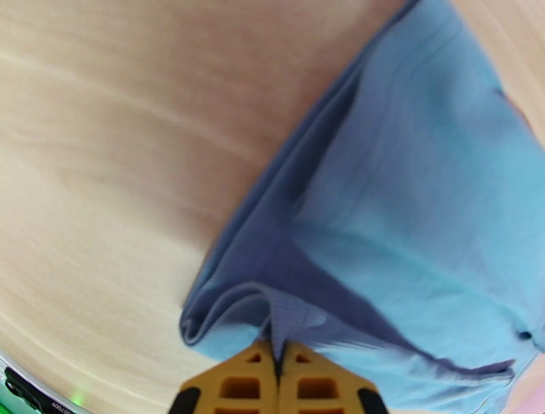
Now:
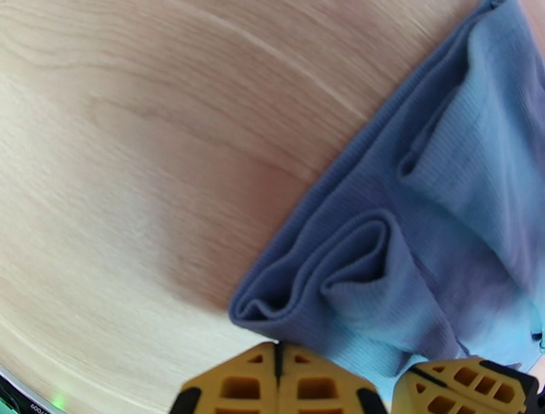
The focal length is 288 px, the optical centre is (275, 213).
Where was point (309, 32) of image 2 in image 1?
[205, 96]
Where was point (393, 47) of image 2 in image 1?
[287, 89]
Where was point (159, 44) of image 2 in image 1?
[98, 126]
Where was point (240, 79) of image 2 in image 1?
[157, 147]
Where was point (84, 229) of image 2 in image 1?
[75, 262]
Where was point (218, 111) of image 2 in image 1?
[147, 174]
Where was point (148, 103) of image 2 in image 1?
[100, 172]
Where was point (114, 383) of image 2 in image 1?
[114, 378]
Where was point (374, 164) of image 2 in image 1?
[276, 201]
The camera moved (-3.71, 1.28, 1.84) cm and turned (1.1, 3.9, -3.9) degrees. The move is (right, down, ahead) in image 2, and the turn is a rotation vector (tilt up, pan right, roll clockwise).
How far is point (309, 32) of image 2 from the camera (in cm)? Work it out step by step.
Match in image 1: (205, 96)
Lens distortion: too large to triangulate
Estimated depth ≈ 7.0 cm
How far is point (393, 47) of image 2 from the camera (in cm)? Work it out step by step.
Match in image 1: (287, 89)
Lens distortion: too large to triangulate
Estimated depth ≈ 7.3 cm
